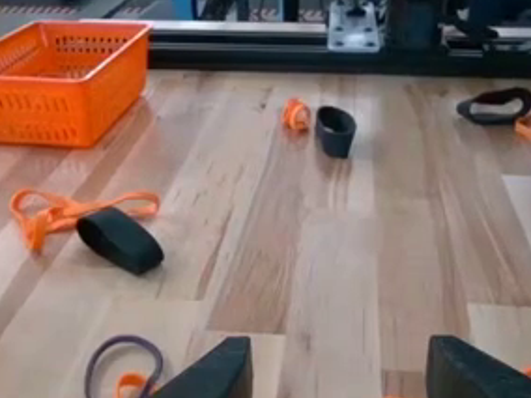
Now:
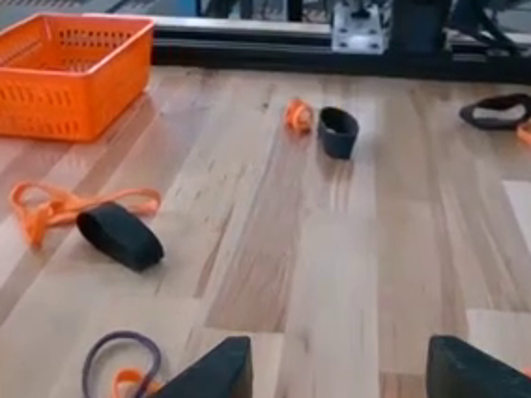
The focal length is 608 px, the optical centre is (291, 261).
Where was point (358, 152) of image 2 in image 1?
[355, 150]
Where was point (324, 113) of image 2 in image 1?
[321, 112]
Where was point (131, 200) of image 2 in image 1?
[130, 205]
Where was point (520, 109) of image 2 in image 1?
[518, 103]
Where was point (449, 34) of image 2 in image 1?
[445, 30]
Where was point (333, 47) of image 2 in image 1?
[329, 46]
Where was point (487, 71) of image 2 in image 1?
[483, 66]
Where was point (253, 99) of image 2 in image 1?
[250, 100]
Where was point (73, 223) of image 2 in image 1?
[73, 228]
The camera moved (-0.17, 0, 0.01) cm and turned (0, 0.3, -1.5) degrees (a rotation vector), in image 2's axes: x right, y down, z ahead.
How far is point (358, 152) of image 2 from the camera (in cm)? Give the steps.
In image 1: (355, 150)
Lens distortion: small
With the camera's turn undone = (355, 150) rotated by (0, -0.3, 1.5) degrees = (355, 152)
Shift in x = 355 - 358 = -3 px, too small to triangulate
Estimated depth ≈ 44.8 cm
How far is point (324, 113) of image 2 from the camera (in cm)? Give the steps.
In image 1: (321, 112)
Lens distortion: small
With the camera's turn undone = (321, 112) rotated by (0, -0.3, 1.5) degrees = (322, 113)
Shift in x = 322 - 324 = -2 px, too small to triangulate
Estimated depth ≈ 46.3 cm
